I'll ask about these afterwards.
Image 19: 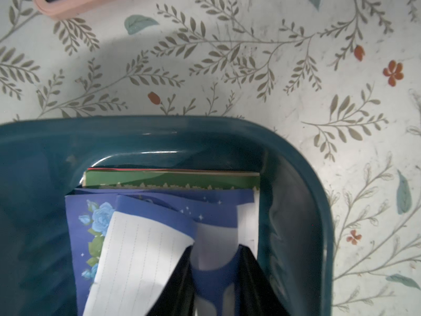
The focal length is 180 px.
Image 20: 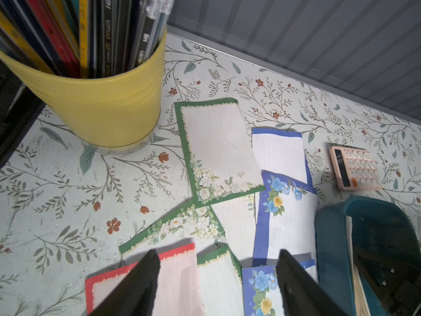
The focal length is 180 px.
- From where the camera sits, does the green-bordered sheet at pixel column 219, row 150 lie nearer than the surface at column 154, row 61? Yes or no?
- no
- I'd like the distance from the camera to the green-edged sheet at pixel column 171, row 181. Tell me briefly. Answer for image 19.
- Maybe 12.3 cm.
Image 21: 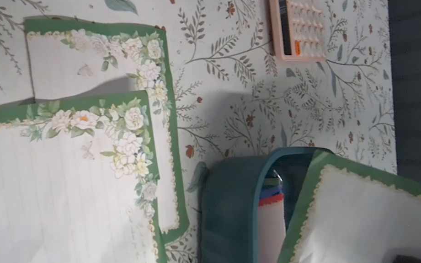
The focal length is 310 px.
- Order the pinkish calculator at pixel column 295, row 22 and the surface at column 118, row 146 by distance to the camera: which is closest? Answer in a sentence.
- It's the surface at column 118, row 146.
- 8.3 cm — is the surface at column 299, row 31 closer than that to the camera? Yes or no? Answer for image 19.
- no
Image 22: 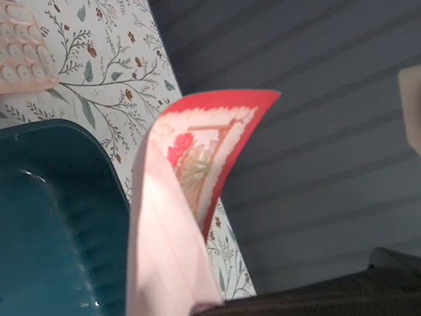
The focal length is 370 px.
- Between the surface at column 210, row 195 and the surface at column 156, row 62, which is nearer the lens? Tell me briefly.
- Should be the surface at column 210, row 195.
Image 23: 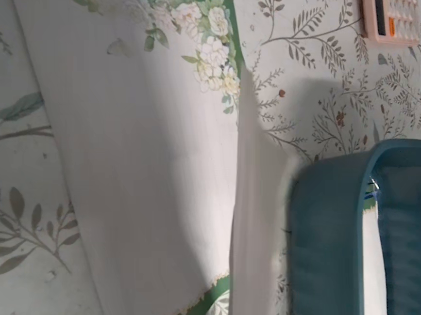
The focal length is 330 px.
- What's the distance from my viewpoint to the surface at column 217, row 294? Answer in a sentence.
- I'd estimate 19.2 cm.
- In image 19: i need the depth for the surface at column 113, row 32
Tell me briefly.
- 12.6 cm.
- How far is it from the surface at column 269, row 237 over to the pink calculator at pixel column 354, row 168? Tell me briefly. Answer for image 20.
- Close to 24.4 cm.
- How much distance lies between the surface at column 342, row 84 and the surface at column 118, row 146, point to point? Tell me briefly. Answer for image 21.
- Approximately 42.0 cm.
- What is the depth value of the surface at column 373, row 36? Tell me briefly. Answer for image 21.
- Estimated at 64.6 cm.
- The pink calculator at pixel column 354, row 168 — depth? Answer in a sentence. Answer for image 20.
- Its depth is about 36.0 cm.
